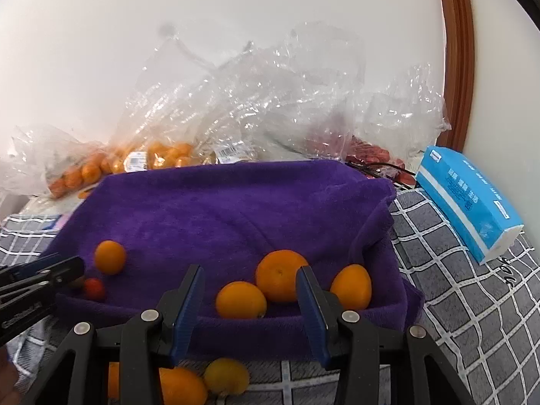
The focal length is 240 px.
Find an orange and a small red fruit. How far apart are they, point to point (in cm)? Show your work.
Orange: at (242, 300), depth ≈ 14.6 cm
Small red fruit: at (93, 287), depth ≈ 16.4 cm
Gap across the image ≈ 13.1 cm
Depth gap = 16.4 - 14.6 = 1.8 cm
Distance = √(gap across the image² + depth gap²) = √(13.1² + 1.8²) = 13.2 cm
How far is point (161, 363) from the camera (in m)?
0.062
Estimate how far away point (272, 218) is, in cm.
24.9
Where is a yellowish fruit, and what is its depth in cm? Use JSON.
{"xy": [226, 377], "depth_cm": 11.3}
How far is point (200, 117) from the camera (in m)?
0.342
